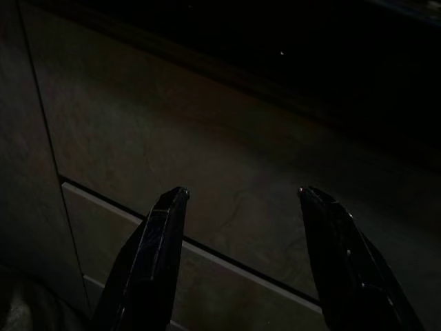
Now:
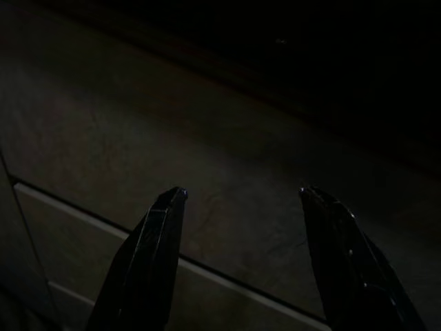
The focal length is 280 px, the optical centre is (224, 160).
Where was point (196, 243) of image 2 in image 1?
[223, 237]
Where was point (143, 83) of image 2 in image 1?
[182, 94]
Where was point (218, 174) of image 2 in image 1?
[244, 173]
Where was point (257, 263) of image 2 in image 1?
[279, 256]
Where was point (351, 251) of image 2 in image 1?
on the gripper
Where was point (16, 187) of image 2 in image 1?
[63, 185]
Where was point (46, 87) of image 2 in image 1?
[98, 99]
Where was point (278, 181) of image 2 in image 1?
[299, 179]
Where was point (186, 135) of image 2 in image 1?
[217, 138]
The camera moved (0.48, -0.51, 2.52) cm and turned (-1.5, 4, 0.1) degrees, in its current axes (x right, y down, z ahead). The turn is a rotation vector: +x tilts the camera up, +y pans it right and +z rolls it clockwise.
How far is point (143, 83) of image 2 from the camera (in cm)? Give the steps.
Same point in image 1: (182, 94)
Lens distortion: small
Corrected for the turn = (182, 94) rotated by (1.5, -4, -0.1) degrees = (161, 85)
Shift in x = 161 - 143 = 18 px
Pixels from centre = 161 - 224 = -63 px
Depth = (focal length · move right - pixels from centre · move ahead) / shift = (280 · 0.48 - (-63) · 2.52) / 18 = (134.4 - (-158.76)) / 18 = 293.16 / 18 = 16.3 cm
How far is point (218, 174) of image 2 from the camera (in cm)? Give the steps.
Same point in image 1: (244, 173)
Lens distortion: small
Corrected for the turn = (244, 173) rotated by (1.5, -4, -0.1) degrees = (224, 166)
Shift in y = 166 - 174 = -8 px, too small to triangulate
Depth ≈ 18.2 cm
